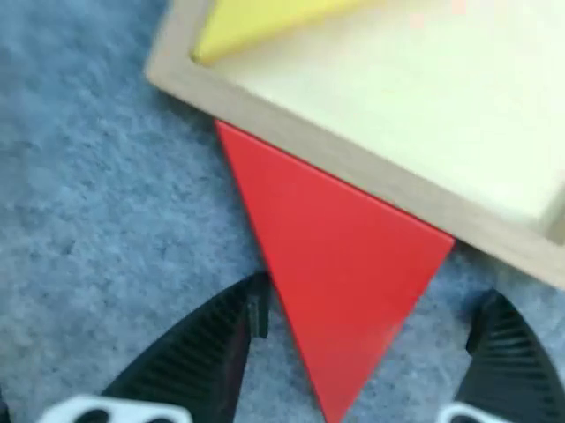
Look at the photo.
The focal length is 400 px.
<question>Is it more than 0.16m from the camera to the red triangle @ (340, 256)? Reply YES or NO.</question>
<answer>NO</answer>
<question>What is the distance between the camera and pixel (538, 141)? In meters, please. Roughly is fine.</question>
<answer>0.10m</answer>
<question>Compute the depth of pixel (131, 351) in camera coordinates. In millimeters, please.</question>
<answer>125mm</answer>
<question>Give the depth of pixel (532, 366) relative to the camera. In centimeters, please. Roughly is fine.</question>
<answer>9cm</answer>
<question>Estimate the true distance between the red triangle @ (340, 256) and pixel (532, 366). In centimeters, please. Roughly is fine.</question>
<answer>5cm</answer>
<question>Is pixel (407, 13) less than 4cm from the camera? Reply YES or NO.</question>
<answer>NO</answer>
